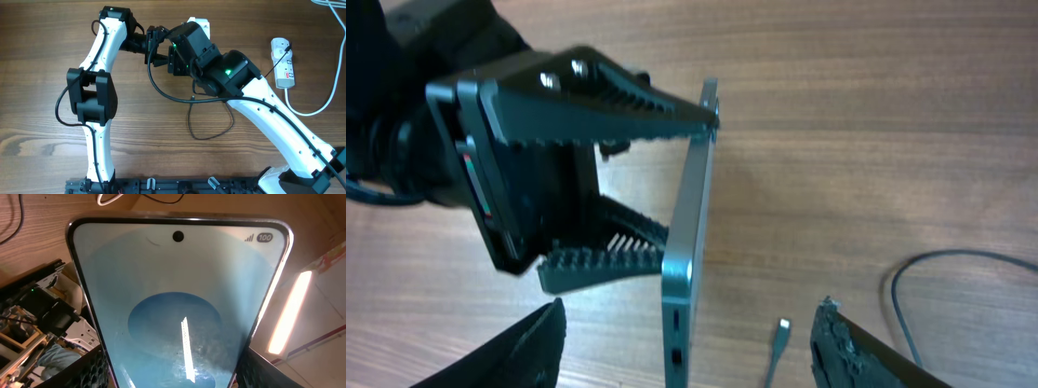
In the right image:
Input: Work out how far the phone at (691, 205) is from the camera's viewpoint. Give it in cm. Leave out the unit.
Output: 10.3
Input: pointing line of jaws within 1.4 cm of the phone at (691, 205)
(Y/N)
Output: N
